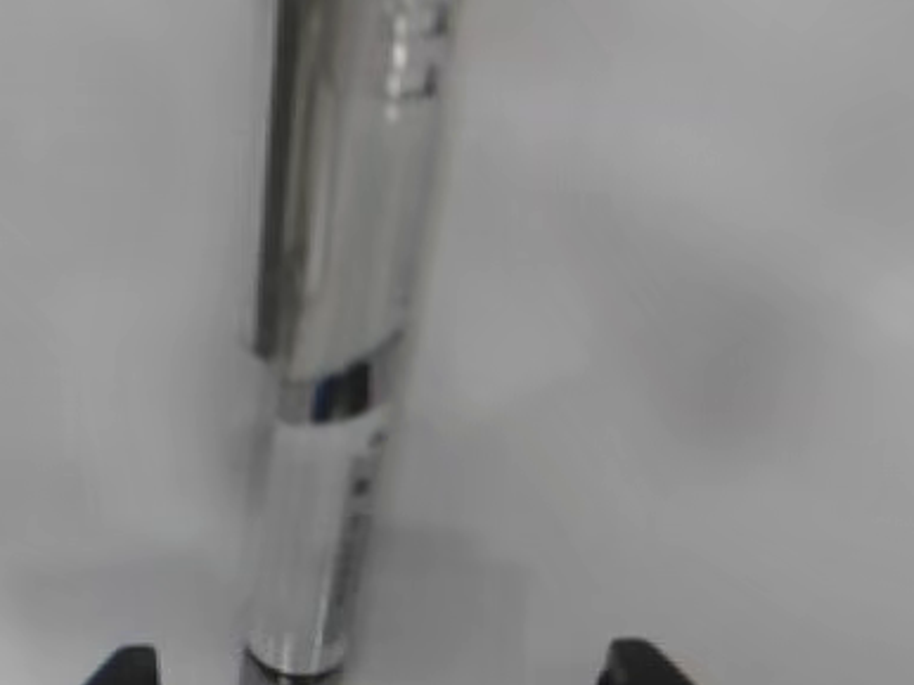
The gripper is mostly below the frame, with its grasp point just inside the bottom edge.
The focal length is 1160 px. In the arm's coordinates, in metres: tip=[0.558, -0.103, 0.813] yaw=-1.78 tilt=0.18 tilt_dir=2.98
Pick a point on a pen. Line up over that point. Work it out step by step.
Pen: at (323, 453)
Where the gripper would land: (371, 575)
Offset right in the image ≈ -0.005 m
Offset up in the image ≈ 0.016 m
Image right, in the arm's axes = (cos(yaw), sin(yaw)) = (cos(-1.78), sin(-1.78)) = (-0.208, -0.978)
Image up, in the arm's axes = (-sin(yaw), cos(yaw)) = (0.978, -0.208)
Move = offset right × image right + offset up × image up = -0.005 × (-0.208, -0.978) + 0.016 × (0.978, -0.208) = (0.017, 0.002) m
Goal = tip + move = (0.558, -0.103) + (0.017, 0.002) = (0.575, -0.101) m
Length of the move = √(0.017² + 0.002²) = 0.017 m
Lined up already (within 0.02 m)? 0.017 < 0.02, so yes
